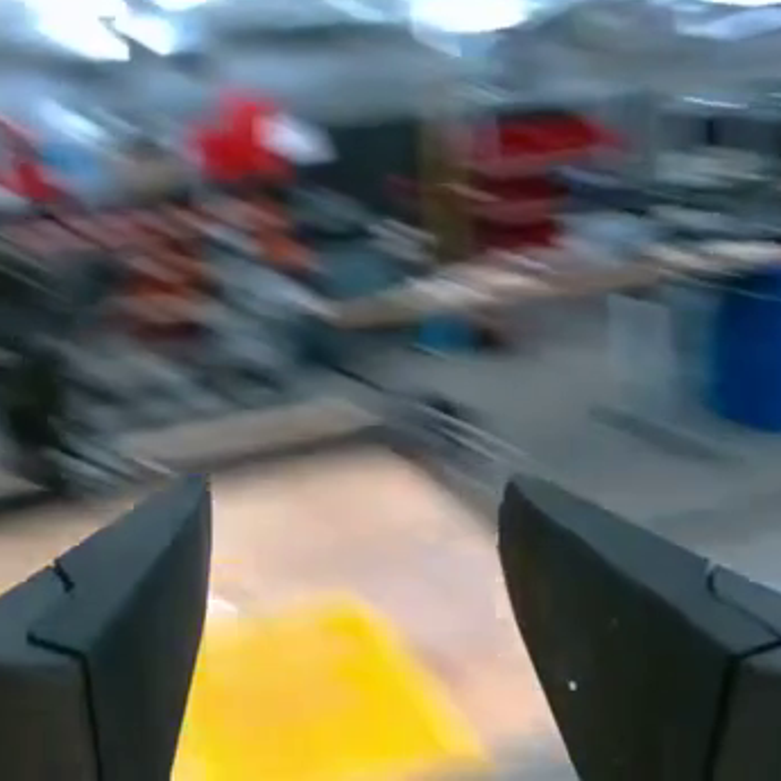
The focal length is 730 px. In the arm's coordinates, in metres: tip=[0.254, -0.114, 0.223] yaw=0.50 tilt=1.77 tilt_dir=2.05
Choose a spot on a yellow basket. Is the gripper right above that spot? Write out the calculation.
Yellow basket: at (315, 702)
Spot straight below the gripper: below the picture
Error right in the picture ≈ -0.010 m
Error up in the picture ≈ 0.242 m
Picture right, in the arm's axes = (cos(yaw), sin(yaw)) = (cos(0.50), sin(0.50)) = (0.878, 0.479)
Picture up, in the arm's axes = (-sin(yaw), cos(yaw)) = (-0.479, 0.878)
Move = error right * picture right + error up * picture up = -0.010 * (0.878, 0.479) + 0.242 * (-0.479, 0.878) = (-0.125, 0.208) m
Target = tip + move = (0.254, -0.114) + (-0.125, 0.208) = (0.129, 0.094) m
Distance to move = sqrt((-0.125)^2 + 0.208^2) = 0.243 m
Lined up (within 0.02 m)? 0.243 >= 0.02, so no
